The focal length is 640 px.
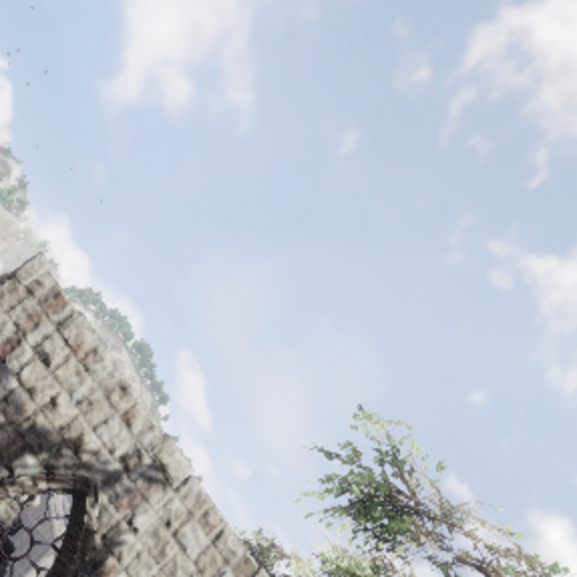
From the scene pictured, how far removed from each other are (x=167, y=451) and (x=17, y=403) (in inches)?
91.1

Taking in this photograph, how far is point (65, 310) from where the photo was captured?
840 cm

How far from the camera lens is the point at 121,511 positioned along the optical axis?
8.64 m

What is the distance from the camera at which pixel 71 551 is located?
8.26 m

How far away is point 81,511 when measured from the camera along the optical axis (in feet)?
27.5

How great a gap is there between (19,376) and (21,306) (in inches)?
37.1

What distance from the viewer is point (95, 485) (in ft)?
27.6

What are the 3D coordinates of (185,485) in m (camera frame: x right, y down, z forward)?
(-1.55, 2.94, 9.21)

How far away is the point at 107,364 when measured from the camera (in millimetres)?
8678

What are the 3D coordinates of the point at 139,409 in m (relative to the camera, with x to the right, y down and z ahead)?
(-2.17, 1.76, 8.90)

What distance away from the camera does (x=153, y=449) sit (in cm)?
896

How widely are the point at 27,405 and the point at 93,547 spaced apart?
223cm

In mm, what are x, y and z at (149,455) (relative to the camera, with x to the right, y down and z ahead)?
(-2035, 2434, 8931)

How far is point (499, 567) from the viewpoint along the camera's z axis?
276 inches

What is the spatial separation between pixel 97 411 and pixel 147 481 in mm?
1291

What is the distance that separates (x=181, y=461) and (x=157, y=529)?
1037 mm

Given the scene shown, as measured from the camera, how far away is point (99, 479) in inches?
334
